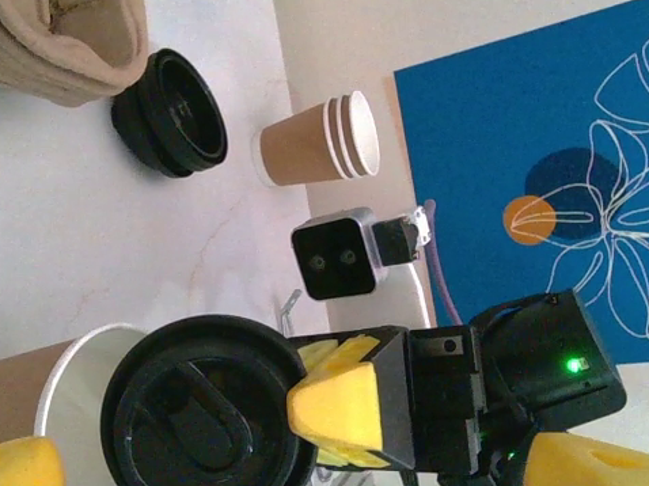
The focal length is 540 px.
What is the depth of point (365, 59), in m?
0.730
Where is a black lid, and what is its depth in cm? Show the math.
Position in the image: (200, 447)
Edges: (102, 442), (286, 414)
Span in the image = √((286 − 102)² + (442 − 414)²) = 186 px
Real span ≈ 7.0 cm
Distance = focal length × real span / span in the image = 540 × 7.0 / 186 = 20.3 cm
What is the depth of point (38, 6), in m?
0.273
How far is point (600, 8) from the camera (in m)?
0.620
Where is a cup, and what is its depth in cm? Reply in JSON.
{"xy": [44, 393], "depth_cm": 18.5}
